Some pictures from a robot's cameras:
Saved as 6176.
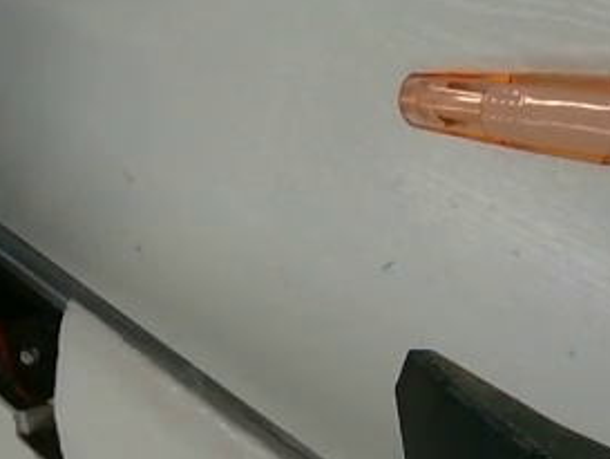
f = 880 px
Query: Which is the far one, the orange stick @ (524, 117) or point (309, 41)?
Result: point (309, 41)
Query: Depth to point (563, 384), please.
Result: approximately 32.9 cm
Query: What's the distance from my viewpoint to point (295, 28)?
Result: approximately 36.9 cm
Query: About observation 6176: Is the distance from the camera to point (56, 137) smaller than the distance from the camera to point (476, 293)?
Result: no
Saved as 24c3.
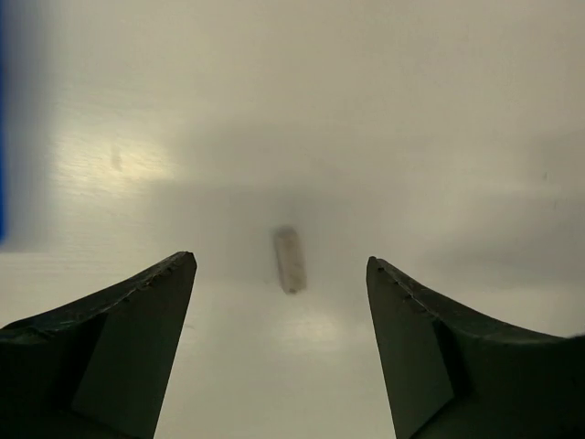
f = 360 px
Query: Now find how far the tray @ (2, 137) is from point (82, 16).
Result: approximately 10.6 cm
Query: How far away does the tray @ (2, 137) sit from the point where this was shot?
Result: approximately 25.6 cm
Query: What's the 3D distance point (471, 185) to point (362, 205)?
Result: approximately 12.6 cm
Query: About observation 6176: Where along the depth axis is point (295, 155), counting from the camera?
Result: approximately 38.5 cm
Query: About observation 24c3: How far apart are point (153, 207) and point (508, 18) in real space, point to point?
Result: approximately 38.8 cm
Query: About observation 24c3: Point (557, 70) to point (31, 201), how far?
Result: approximately 51.6 cm
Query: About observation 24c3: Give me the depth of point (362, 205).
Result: approximately 34.2 cm
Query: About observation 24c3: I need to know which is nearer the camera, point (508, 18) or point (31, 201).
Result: point (31, 201)
